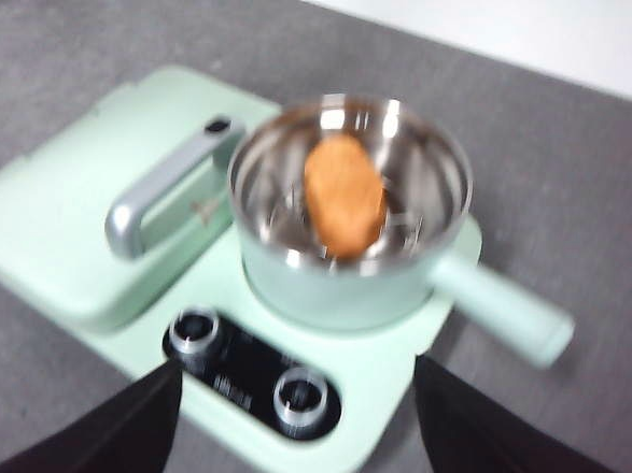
1. Which way should I slide the picture under the crop box to centre the lid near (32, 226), right or left?
right
2. From the camera's view, would pushing the orange-brown potato on its right side make it slide toward the lid?
yes
